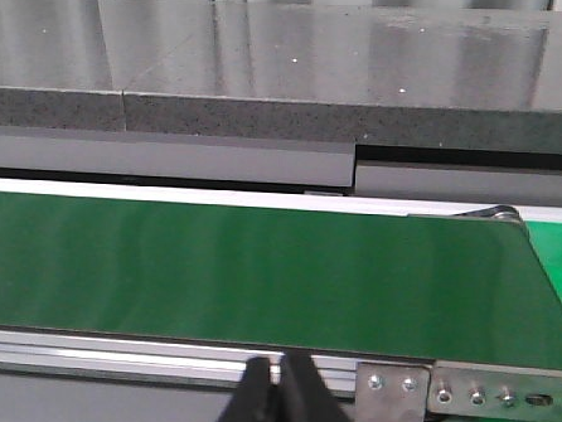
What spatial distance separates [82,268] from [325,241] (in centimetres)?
14.7

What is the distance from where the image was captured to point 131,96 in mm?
583

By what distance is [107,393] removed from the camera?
369 mm

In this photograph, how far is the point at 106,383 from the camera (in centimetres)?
37.6

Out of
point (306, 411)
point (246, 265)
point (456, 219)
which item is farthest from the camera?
point (456, 219)

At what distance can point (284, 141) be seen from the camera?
1.970 feet

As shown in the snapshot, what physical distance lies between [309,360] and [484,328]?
8.84 inches

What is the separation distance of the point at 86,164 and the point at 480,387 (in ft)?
1.552

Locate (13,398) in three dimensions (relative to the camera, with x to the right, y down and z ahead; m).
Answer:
(-0.159, 0.112, 0.366)

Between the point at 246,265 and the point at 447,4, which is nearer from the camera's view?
the point at 246,265

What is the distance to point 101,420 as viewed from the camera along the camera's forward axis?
1.149 ft

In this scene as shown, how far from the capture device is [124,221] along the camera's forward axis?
410 millimetres

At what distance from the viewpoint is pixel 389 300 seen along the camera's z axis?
329mm

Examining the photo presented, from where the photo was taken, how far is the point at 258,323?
1.022 ft

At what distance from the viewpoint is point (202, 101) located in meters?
0.579

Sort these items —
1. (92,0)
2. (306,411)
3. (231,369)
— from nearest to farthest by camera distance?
(306,411) → (231,369) → (92,0)

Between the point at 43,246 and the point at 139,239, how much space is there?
2.26 inches

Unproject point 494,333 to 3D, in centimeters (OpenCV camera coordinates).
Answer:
(10.6, 6.1, 30.4)

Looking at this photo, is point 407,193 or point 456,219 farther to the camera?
point 407,193

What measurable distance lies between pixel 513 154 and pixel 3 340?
47.3 centimetres

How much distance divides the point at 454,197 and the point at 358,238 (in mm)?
252

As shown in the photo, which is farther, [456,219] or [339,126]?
[339,126]

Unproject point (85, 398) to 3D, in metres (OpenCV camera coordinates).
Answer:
(-0.117, 0.112, 0.366)
